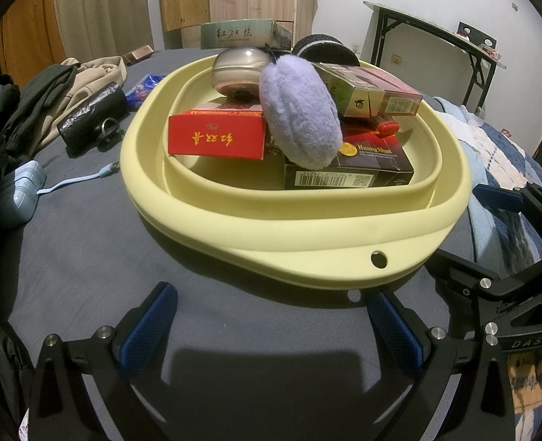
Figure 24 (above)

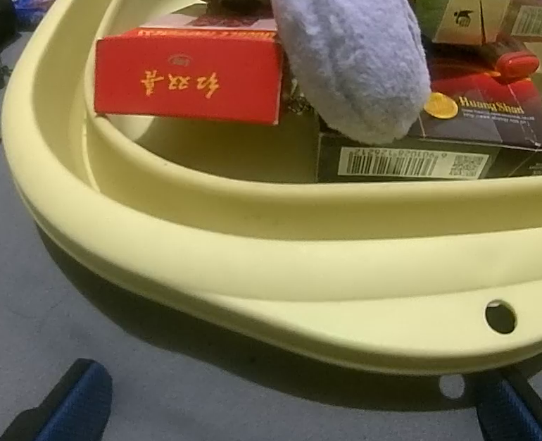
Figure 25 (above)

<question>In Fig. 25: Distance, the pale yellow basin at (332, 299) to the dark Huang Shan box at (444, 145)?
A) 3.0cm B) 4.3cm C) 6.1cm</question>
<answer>C</answer>
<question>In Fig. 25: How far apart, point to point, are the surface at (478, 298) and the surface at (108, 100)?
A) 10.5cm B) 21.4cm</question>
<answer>A</answer>
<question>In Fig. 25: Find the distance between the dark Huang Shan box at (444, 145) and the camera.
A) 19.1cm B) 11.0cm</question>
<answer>B</answer>
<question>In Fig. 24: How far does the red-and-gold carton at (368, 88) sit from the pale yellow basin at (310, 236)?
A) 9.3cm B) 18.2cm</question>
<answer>A</answer>
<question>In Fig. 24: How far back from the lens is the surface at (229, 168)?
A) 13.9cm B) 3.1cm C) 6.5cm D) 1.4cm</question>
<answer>A</answer>
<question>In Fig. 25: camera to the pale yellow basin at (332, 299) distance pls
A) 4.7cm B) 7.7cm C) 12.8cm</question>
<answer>B</answer>
